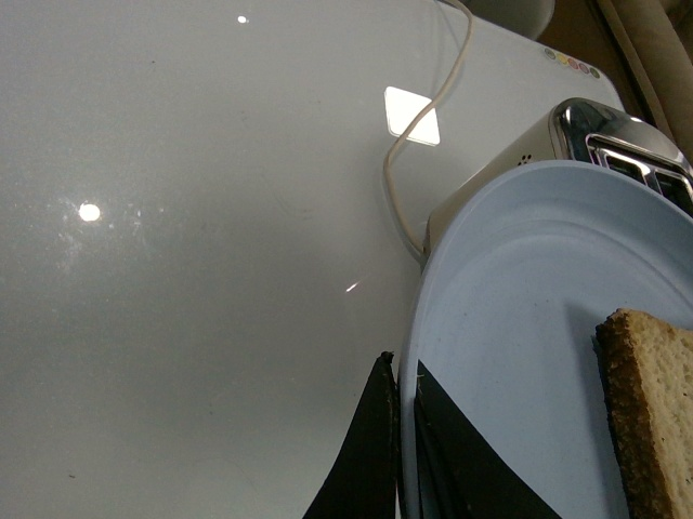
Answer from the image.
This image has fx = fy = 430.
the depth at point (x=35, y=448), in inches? Around 9.9 inches
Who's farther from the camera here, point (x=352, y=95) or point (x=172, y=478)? Point (x=352, y=95)
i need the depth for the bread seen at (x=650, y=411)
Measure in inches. Around 5.3 inches
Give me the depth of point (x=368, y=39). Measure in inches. Around 21.2 inches
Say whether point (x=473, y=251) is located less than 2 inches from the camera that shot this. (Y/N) N
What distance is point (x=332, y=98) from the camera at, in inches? Around 18.5 inches
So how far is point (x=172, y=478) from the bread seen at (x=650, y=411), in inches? Around 10.4 inches
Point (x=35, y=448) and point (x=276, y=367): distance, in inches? Around 6.0 inches
